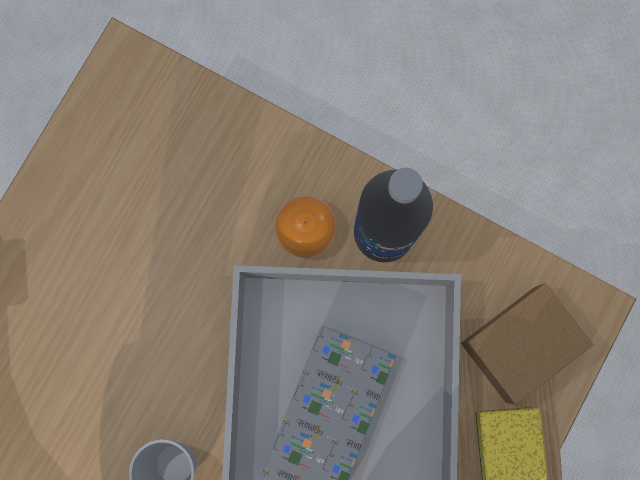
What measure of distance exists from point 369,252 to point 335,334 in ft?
0.34

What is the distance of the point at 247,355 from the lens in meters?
1.10

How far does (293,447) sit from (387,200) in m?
0.34

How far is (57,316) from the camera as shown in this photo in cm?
111.4

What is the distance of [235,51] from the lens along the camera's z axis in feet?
6.15

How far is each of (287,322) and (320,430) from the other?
0.14 meters

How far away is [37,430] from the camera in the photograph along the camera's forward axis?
1096 millimetres

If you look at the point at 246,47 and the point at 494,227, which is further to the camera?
the point at 246,47

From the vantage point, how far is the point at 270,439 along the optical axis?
42.91 inches

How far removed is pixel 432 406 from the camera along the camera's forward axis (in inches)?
43.08

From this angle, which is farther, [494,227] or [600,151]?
[600,151]

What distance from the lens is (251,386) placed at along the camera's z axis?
109.8cm

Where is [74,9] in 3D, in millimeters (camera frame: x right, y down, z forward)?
(-507, -476, 1888)

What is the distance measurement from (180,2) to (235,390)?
108.7cm

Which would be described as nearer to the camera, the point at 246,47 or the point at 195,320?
the point at 195,320

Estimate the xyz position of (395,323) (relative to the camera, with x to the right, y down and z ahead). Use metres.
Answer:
(0.092, 0.101, 1.108)

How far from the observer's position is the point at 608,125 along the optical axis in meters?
1.85

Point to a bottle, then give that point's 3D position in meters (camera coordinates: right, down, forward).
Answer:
(392, 214), at (0.071, -0.025, 0.894)
